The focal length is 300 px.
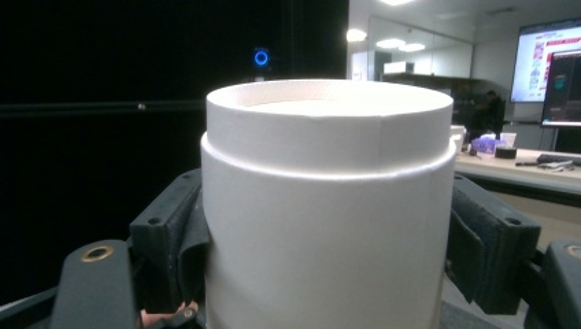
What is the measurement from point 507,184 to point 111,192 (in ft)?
4.326

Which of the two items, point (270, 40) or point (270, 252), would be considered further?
point (270, 40)

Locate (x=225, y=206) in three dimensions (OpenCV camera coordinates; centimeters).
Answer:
(-1.4, 0.9, 6.5)

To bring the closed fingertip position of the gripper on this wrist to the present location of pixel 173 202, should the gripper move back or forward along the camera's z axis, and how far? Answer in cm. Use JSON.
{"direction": "back", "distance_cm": 3.7}

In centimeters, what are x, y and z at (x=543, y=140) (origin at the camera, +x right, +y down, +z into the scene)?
(305.7, -30.6, 355.2)

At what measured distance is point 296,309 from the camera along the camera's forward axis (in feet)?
0.204

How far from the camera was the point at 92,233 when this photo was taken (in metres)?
1.059

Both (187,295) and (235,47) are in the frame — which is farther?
(235,47)

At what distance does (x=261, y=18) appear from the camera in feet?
4.278

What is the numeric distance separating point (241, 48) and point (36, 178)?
881mm

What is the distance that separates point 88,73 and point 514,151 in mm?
1836

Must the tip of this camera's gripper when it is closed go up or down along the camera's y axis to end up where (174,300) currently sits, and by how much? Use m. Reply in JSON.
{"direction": "down", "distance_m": 0.024}

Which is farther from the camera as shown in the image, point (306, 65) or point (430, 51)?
point (430, 51)

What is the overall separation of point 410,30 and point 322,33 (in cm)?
398.7

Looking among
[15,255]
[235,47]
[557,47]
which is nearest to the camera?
[15,255]

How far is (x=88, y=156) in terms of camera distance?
3.294 feet

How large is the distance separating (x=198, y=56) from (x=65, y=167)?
613mm

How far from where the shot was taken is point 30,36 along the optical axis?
0.846 m

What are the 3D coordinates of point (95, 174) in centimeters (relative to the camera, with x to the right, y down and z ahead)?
(-67.6, 3.1, 102.9)

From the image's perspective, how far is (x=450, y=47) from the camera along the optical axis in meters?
4.404

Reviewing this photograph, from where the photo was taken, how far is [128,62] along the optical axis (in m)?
1.021

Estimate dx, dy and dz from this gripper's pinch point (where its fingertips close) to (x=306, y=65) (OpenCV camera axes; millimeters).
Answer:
(69, -474, 1261)

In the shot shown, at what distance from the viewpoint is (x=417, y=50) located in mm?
4651

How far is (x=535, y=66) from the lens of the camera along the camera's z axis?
345.2 centimetres

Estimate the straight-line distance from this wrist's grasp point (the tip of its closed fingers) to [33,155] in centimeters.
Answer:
112.4

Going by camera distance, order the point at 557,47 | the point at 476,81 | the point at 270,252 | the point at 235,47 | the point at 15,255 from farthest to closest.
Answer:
the point at 476,81 → the point at 557,47 → the point at 235,47 → the point at 15,255 → the point at 270,252

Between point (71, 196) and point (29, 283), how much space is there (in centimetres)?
30.0
